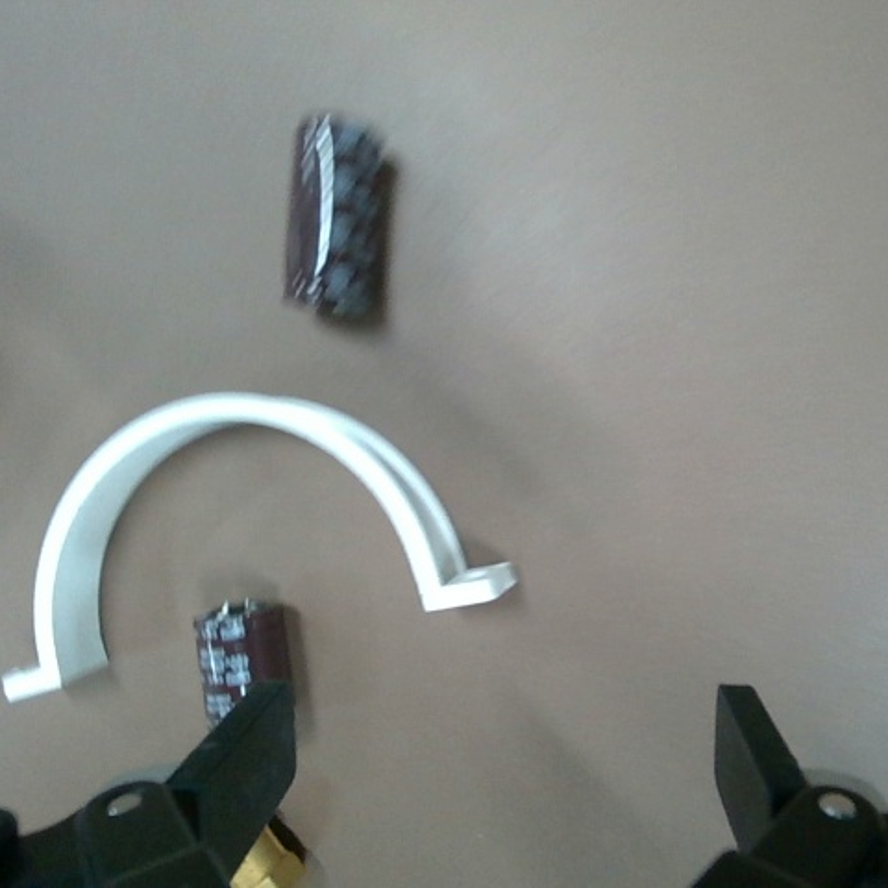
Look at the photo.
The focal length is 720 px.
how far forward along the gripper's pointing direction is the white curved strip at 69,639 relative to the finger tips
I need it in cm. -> Approximately 10.8 cm.
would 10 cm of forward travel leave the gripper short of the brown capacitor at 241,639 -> No.
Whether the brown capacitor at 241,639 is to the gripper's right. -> No.
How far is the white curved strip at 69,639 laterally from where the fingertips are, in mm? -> Left 175 mm.
